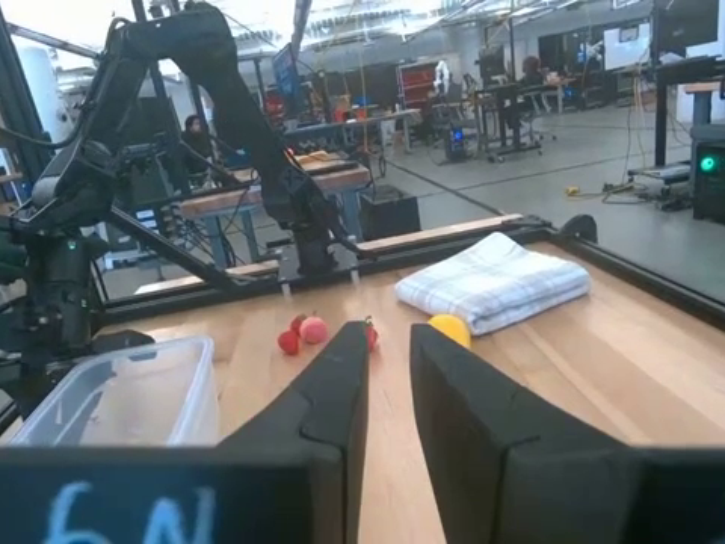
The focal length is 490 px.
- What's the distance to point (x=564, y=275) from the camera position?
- Approximately 0.54 meters.
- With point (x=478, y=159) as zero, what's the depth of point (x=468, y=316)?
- Approximately -4.47 meters.
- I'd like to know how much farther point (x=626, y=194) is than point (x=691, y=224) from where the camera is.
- Approximately 0.77 meters.
